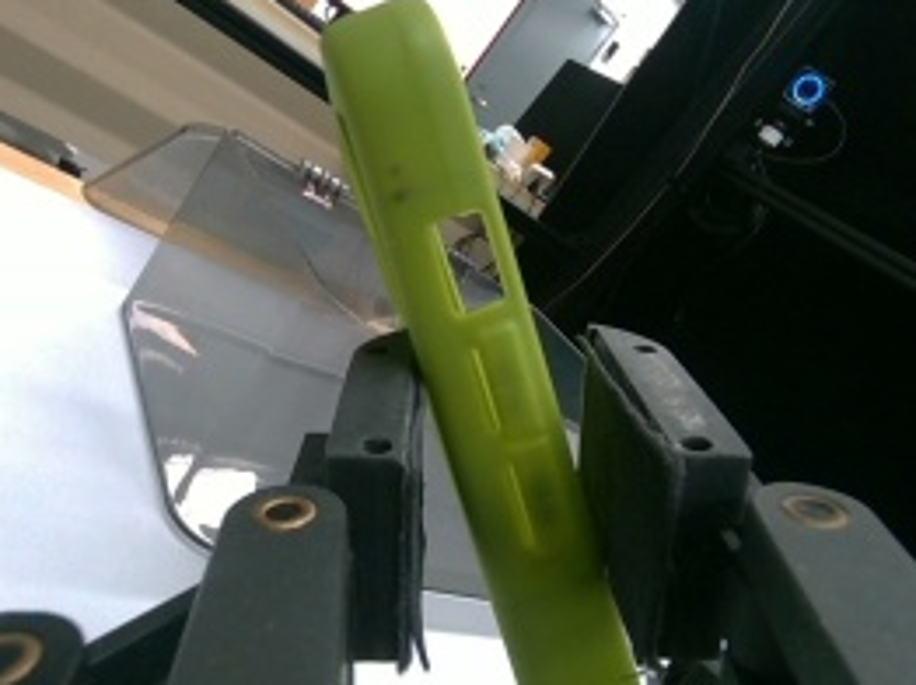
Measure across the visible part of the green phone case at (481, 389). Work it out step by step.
Physical size ≈ 1.4 cm
Edge pixels: (434, 404), (545, 371)
Size in pixels = √((545 - 434)² + (404 - 371)²) = 116 px
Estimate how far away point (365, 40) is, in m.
0.109
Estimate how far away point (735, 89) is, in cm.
140.9
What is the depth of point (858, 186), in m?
1.392
